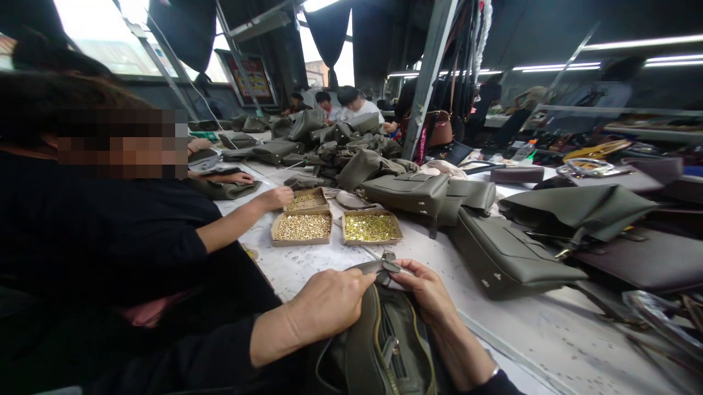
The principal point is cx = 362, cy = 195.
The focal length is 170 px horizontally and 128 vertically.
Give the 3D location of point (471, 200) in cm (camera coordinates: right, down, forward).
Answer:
(32.6, 2.0, 51.2)

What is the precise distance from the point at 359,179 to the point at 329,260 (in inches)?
15.39

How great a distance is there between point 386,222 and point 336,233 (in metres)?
0.169

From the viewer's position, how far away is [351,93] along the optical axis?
64.88 inches

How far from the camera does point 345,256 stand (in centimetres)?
46.2

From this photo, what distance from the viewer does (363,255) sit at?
46.5cm

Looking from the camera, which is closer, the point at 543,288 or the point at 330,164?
the point at 543,288

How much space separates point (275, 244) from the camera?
0.472 metres

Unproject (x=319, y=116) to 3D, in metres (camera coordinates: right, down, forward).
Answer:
(-0.309, -0.760, 1.250)

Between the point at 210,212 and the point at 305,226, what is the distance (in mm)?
317

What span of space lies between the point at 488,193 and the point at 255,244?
706 mm

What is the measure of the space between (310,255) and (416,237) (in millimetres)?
315

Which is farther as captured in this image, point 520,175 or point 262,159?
point 262,159

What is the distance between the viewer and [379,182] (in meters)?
0.627

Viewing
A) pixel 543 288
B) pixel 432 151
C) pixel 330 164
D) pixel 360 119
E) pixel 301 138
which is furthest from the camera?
pixel 301 138

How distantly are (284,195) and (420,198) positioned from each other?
391 millimetres

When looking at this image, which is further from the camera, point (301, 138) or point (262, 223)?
point (301, 138)

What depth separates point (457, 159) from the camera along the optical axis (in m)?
0.805

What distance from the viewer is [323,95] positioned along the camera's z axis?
80.25 inches

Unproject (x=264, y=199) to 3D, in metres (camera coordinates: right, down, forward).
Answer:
(-0.276, 0.017, 0.486)

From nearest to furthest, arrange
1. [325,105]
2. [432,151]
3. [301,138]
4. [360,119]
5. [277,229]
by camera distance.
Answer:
[277,229] < [432,151] < [360,119] < [301,138] < [325,105]

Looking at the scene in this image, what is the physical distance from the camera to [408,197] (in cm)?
48.7

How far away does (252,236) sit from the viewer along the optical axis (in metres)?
0.512
